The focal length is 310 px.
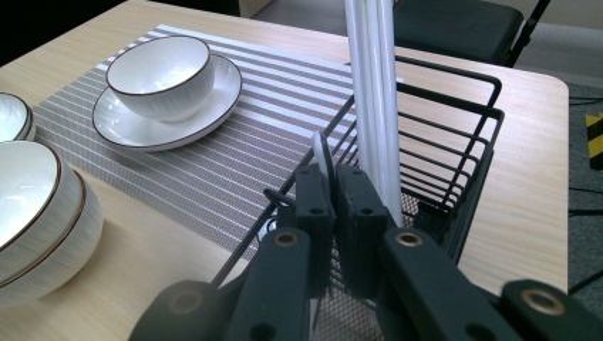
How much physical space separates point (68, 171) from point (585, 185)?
4.481 feet

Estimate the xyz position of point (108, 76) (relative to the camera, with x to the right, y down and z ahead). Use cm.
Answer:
(-20.8, -10.1, 33.2)

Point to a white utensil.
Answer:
(322, 152)

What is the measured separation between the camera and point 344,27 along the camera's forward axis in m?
1.813

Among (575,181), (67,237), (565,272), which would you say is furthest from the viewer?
(575,181)

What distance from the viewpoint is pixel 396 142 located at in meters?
0.184

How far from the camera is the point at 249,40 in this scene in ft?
1.655

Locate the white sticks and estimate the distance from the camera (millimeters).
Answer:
(370,85), 175 millimeters

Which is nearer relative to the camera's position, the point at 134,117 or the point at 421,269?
the point at 421,269

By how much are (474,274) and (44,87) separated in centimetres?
60.7

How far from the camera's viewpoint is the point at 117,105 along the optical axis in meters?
0.390

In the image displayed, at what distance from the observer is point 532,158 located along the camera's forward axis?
1.022ft

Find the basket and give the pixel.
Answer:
(470, 128)

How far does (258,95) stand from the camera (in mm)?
409

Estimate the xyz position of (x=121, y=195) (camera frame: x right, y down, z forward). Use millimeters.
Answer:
(-187, 27, 321)

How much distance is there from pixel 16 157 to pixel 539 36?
6.608 ft

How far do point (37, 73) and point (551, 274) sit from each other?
70.8 cm

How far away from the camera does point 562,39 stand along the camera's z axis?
1486mm

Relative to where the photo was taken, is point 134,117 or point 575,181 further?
point 575,181

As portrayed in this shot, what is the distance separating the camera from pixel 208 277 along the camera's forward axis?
0.848ft
